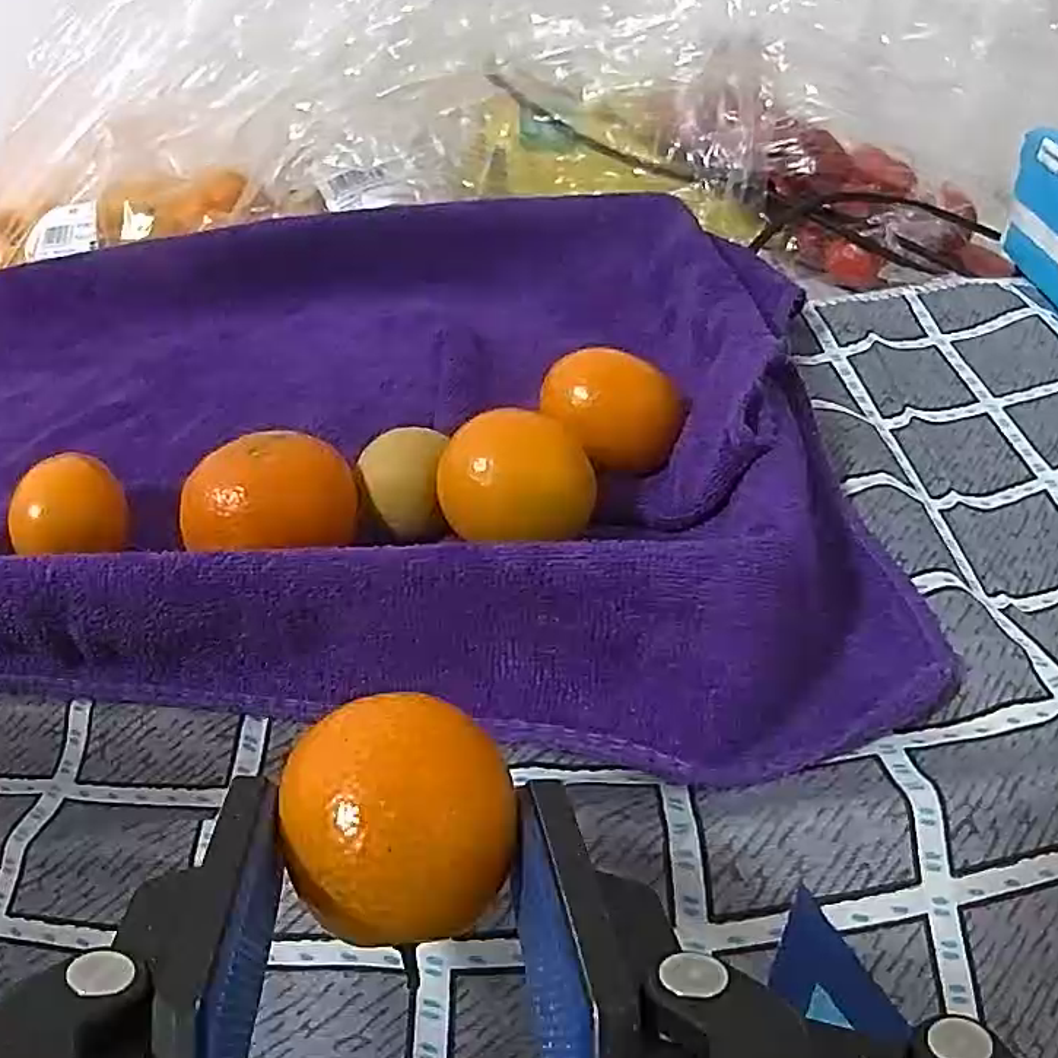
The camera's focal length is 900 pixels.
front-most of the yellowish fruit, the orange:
the orange
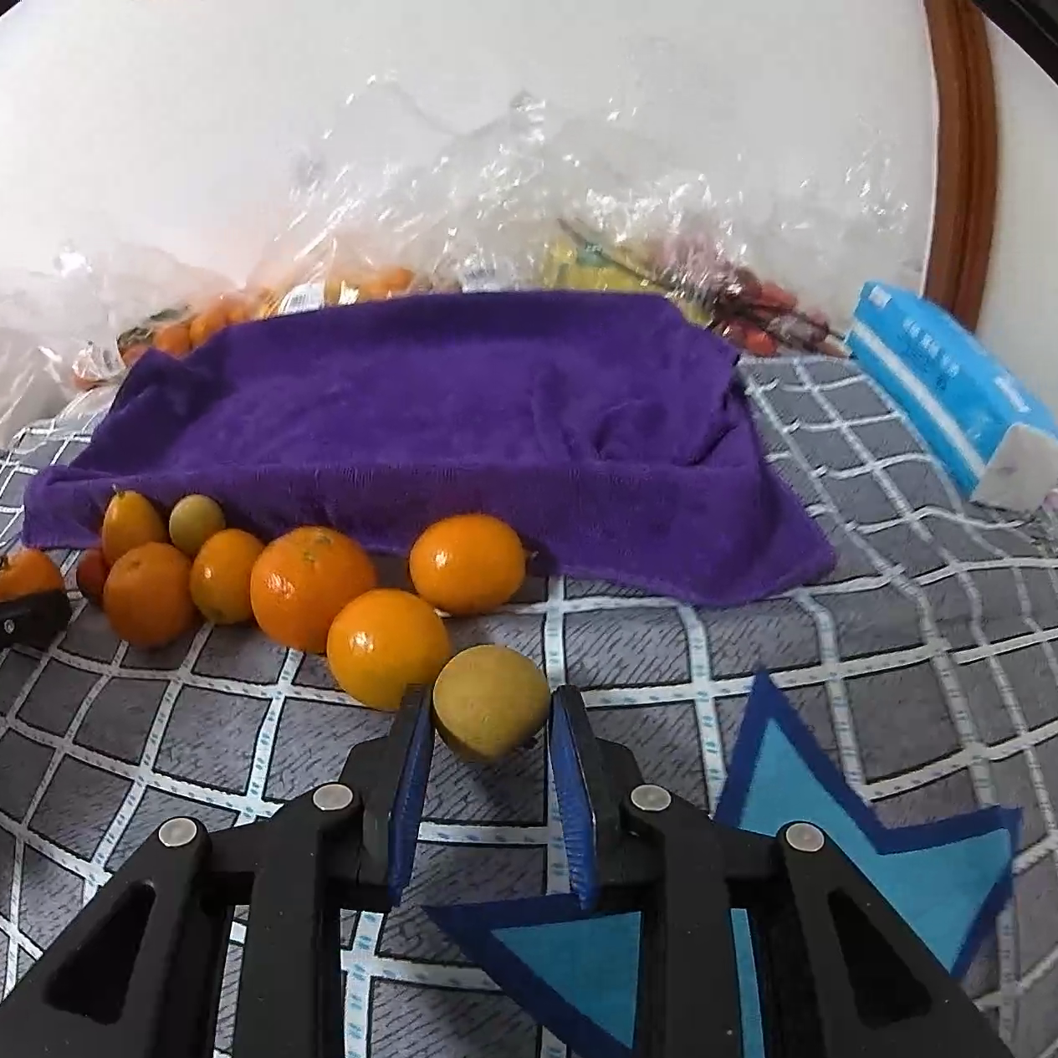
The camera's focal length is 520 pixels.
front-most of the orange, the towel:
the orange
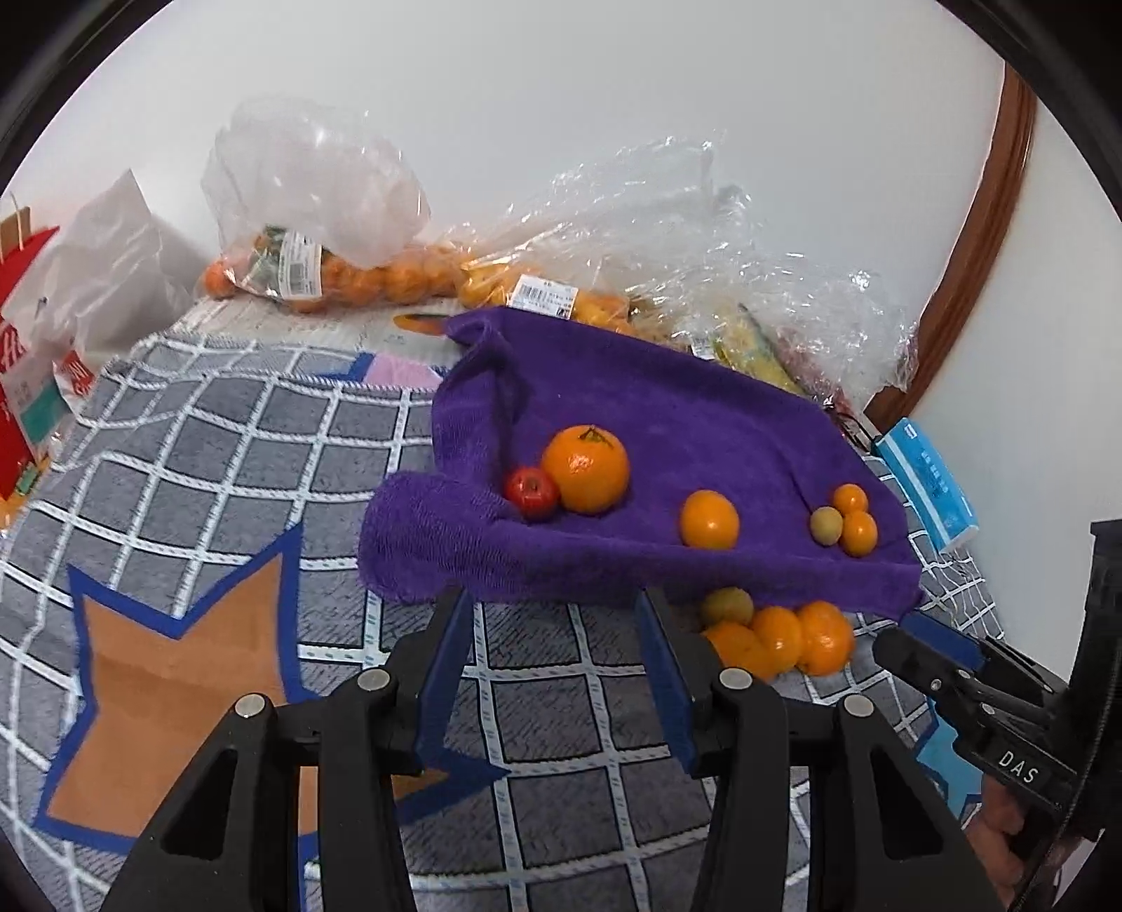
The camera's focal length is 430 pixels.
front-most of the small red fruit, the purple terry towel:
the small red fruit
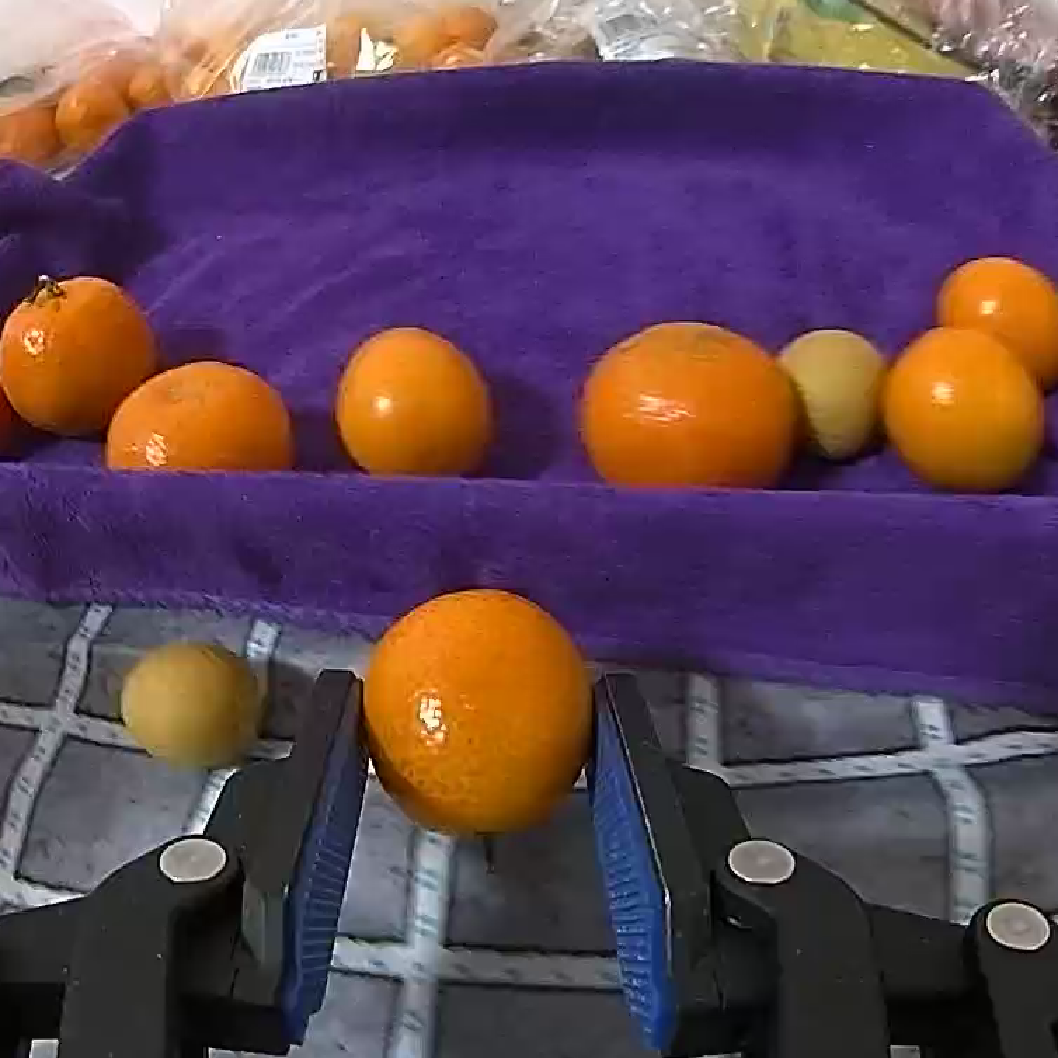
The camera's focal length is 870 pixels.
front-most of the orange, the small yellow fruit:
the orange
